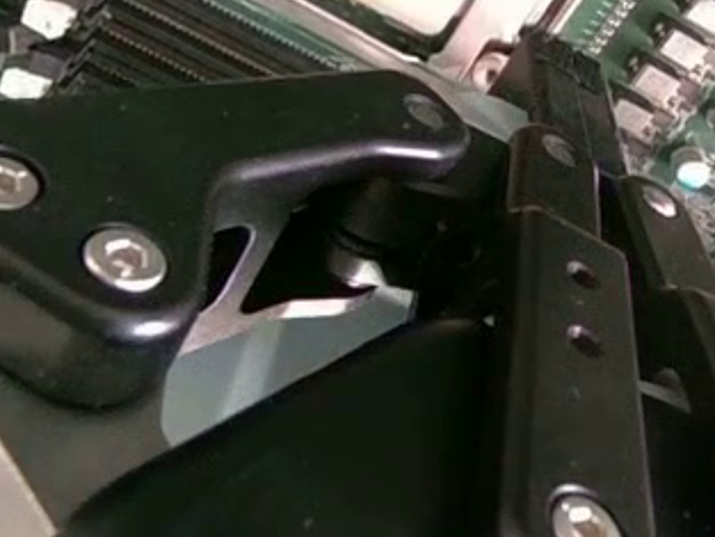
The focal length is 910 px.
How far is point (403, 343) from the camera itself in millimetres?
85

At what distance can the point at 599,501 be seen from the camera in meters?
0.068

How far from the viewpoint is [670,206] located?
4.89 inches

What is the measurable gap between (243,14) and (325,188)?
0.390 feet

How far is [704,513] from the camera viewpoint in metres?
0.080

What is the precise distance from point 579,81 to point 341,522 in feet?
0.337

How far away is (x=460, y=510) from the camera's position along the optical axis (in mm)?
72

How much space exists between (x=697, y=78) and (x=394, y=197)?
0.415 ft

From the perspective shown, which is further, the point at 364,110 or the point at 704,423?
the point at 364,110

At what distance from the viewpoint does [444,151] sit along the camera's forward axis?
4.34 inches

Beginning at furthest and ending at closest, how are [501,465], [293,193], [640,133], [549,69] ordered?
[640,133], [549,69], [293,193], [501,465]

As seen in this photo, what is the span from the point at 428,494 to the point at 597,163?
72 mm

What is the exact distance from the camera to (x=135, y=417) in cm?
7.8

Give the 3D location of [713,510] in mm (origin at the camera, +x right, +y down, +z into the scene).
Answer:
(32, 22, 80)

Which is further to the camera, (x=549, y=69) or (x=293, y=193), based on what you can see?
(x=549, y=69)

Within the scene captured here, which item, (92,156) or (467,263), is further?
(467,263)

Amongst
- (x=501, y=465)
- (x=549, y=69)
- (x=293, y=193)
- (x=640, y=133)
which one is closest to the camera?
(x=501, y=465)

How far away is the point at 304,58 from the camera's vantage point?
0.216 meters

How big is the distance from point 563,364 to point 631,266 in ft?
0.126

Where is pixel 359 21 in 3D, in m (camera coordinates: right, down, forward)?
(0.000, -0.057, 0.207)

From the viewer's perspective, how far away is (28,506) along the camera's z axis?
7.1cm

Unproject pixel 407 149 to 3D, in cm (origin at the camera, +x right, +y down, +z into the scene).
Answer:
(0.6, -1.4, 10.7)
